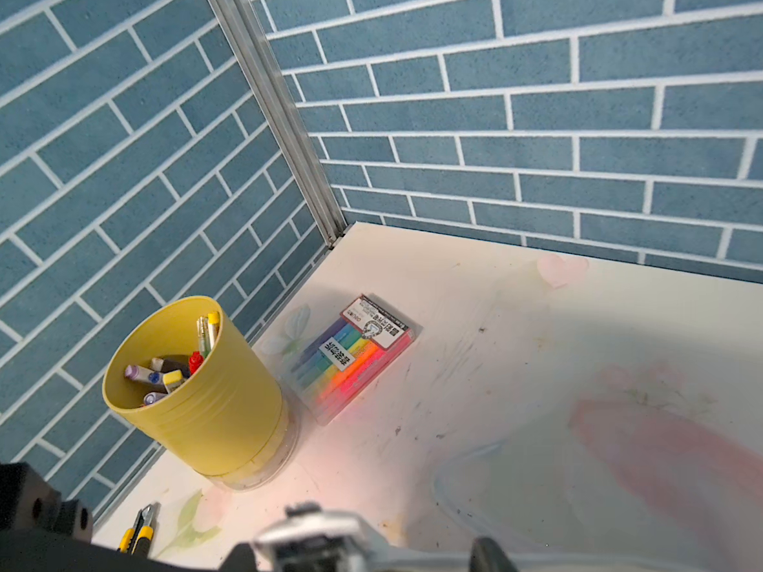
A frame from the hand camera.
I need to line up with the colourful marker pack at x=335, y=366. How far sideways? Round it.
2 centimetres to the left
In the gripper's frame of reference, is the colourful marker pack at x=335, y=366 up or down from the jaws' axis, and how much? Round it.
19 centimetres down
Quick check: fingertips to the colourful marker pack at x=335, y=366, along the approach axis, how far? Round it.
about 36 centimetres
